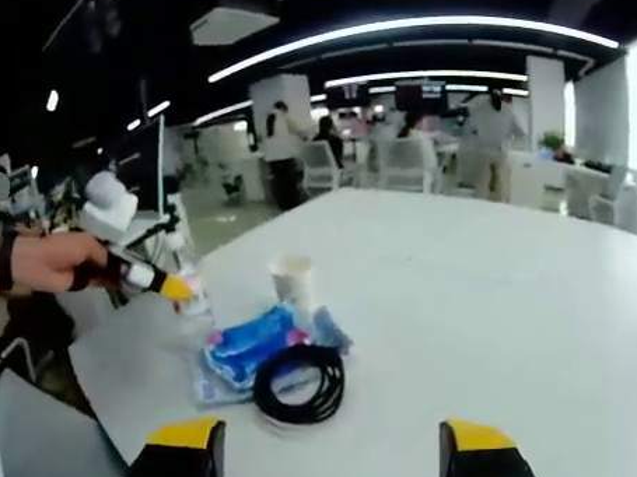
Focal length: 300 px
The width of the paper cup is 56 mm.
